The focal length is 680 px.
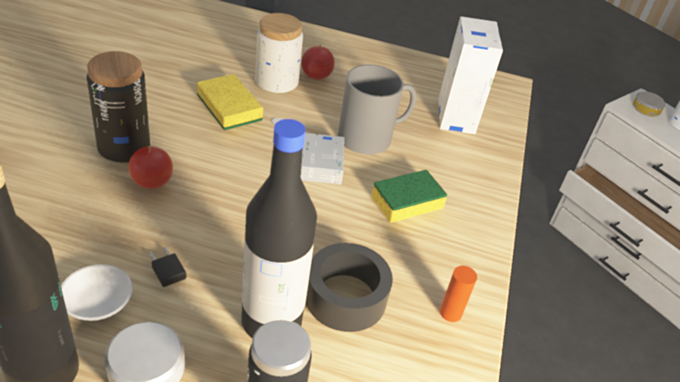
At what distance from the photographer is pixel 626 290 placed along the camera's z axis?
7.114ft

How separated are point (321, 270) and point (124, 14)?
2.514ft

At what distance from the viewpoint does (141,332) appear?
0.770 metres

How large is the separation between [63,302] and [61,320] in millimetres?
19

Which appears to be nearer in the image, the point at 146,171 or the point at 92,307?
the point at 92,307

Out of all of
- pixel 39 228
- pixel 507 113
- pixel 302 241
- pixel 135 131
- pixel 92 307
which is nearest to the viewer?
pixel 302 241

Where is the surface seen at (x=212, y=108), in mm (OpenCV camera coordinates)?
(-210, -136, 1123)

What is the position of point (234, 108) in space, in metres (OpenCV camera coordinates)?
(-0.173, -0.135, 1.112)

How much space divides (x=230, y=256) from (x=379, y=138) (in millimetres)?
327

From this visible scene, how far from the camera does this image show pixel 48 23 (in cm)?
128.1

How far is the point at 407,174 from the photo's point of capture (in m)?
1.039

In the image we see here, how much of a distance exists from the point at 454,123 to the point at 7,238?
2.546ft

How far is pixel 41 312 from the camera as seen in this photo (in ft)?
2.129

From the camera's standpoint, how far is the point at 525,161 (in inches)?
102.31

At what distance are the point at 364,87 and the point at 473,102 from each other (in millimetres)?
187

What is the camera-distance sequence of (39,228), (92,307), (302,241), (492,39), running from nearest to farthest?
(302,241)
(92,307)
(39,228)
(492,39)

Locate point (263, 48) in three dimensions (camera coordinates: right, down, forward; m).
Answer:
(-0.129, -0.241, 1.148)

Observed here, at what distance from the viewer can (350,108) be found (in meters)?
1.068

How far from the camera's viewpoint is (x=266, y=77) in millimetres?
1181

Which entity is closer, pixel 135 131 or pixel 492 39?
pixel 135 131

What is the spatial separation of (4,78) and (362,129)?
0.609 metres

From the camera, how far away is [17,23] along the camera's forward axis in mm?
1266

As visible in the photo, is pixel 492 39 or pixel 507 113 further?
pixel 507 113
